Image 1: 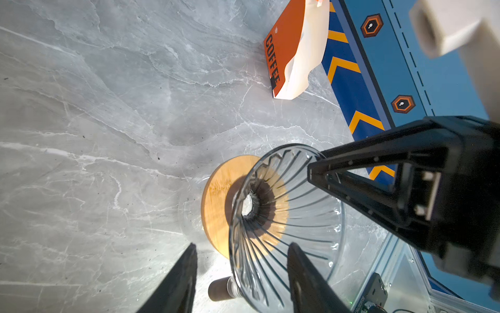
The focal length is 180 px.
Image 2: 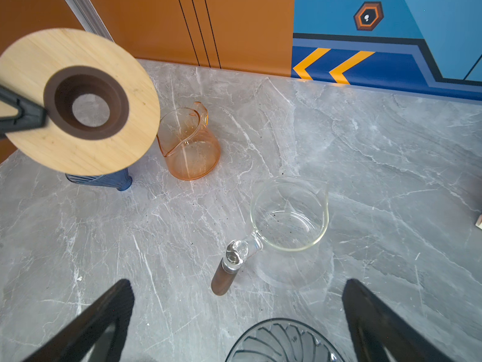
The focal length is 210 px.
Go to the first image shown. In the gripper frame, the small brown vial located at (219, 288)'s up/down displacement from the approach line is 0.143 meters down.
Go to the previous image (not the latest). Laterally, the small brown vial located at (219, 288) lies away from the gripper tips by 0.028 meters to the left.
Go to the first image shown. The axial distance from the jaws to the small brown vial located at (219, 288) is 0.059 meters.
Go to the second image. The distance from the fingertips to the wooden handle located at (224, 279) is 0.135 meters.
